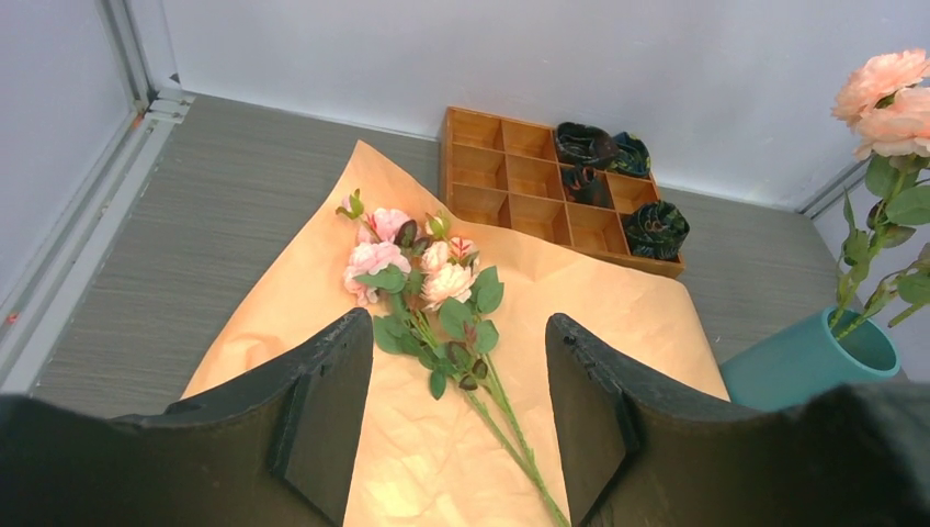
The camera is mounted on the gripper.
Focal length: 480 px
Is the bouquet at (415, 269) inside the sphere of radius 80 cm centered on the gripper fingertips? True or false?
true
If the fingertips moved straight toward the vase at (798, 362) and could travel 66 cm, would they fall short of it? True or false?
false
